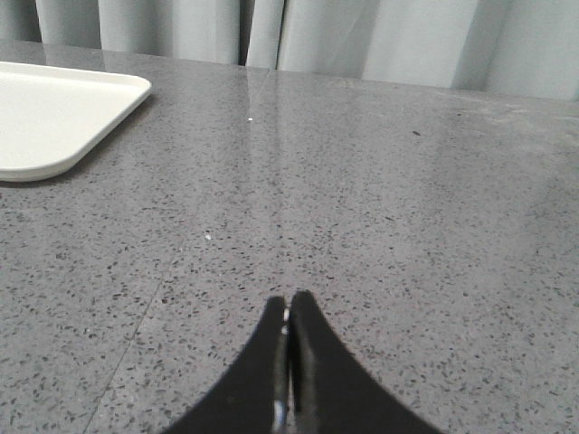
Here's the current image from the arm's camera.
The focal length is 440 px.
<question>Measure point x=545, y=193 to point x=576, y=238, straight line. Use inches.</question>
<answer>It comes to 2.5 in.</answer>
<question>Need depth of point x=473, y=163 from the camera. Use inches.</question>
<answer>Looks like 15.2 in.</answer>
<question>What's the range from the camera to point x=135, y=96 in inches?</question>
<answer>I'd say 17.6 in.</answer>
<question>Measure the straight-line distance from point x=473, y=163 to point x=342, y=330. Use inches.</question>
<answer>Around 9.6 in, point to point.</answer>
